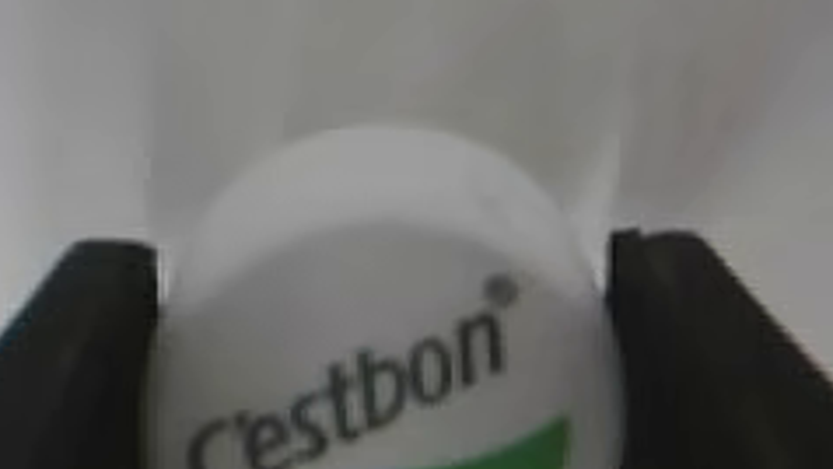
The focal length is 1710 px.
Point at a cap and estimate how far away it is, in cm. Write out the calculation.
Location: (386, 428)
Opposite edges: (152, 386), (617, 386)
Size in pixels = 617 - 152 = 465 px
Actual size ≈ 2.9 cm
Distance = focal length · actual size / size in pixels = 1710 · 2.9 / 465 = 10.7 cm
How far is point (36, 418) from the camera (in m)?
0.092
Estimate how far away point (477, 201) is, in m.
0.112
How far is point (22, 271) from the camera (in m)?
0.132
